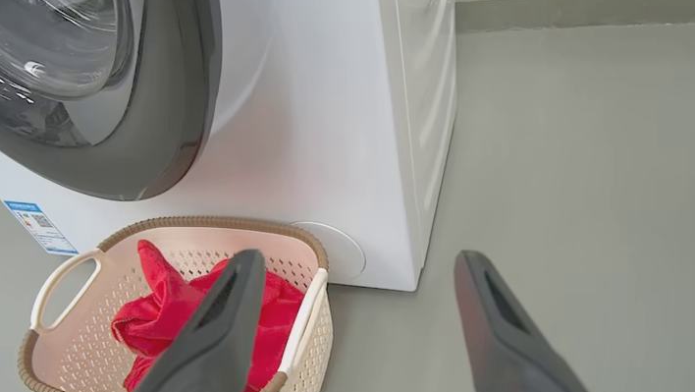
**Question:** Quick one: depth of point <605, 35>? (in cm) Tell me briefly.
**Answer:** Approximately 92.3 cm.

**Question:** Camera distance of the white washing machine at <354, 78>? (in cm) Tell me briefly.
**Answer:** It's about 36.9 cm away.

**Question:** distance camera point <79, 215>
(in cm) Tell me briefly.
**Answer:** It's about 61.7 cm away.

